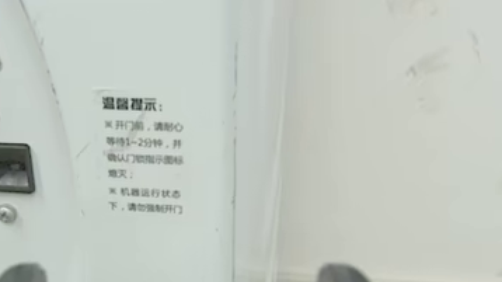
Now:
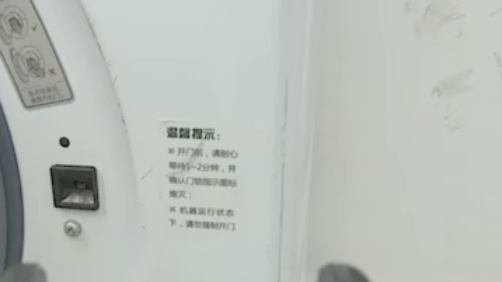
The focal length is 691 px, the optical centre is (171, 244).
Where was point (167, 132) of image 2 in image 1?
[103, 103]
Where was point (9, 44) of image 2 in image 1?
out of view
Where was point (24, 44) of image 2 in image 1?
out of view
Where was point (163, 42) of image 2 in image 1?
out of view
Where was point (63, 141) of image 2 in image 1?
out of view
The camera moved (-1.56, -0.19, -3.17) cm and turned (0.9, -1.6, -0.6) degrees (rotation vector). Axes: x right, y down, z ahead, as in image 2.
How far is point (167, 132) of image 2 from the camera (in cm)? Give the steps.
In image 1: (103, 103)
Lens distortion: small
Corrected for the turn = (103, 103) rotated by (-0.9, 1.6, 0.6) degrees = (124, 114)
Shift in x = 124 - 167 = -43 px
Pixels from centre = 124 - 171 = -47 px
Depth = (focal length * move right - pixels from centre * move ahead) / shift = (691 * (-1.56) - (-47) * (-3.17)) / (-43) = (-1077.96 - 148.99) / (-43) = -1226.95 / (-43) = 28.5 cm
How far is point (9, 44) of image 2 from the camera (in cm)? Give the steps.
In image 1: out of view, so can't triangulate
Estimated depth: about 30.7 cm
